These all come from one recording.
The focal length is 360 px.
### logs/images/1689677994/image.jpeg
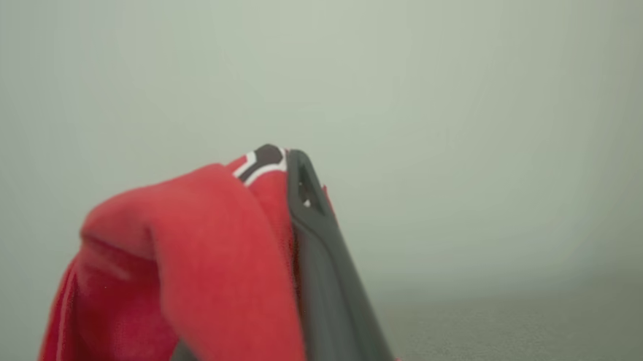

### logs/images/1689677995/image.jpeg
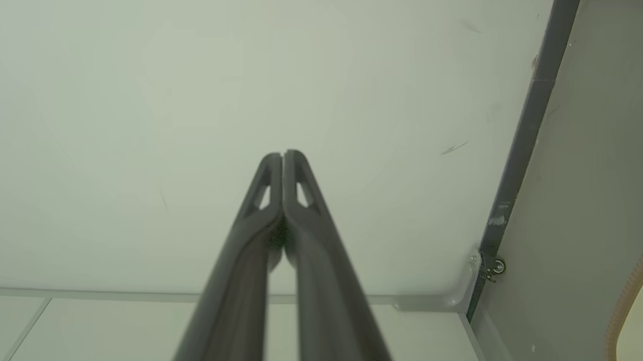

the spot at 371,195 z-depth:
92 cm.
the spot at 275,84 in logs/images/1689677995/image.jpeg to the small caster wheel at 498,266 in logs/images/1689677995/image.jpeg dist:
74 cm.
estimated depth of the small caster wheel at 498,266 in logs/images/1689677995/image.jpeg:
102 cm.
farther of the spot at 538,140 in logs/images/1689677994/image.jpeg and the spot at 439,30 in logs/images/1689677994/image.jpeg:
The spot at 538,140 in logs/images/1689677994/image.jpeg.
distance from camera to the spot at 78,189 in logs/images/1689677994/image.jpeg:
72 cm.
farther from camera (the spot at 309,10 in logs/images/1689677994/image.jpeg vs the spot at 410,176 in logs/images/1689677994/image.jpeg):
The spot at 410,176 in logs/images/1689677994/image.jpeg.
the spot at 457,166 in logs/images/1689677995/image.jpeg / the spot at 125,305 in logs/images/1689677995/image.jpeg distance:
96 cm.
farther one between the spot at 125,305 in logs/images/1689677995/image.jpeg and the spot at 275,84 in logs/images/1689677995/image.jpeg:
The spot at 125,305 in logs/images/1689677995/image.jpeg.
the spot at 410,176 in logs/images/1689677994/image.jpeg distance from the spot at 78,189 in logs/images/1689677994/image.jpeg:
73 cm.
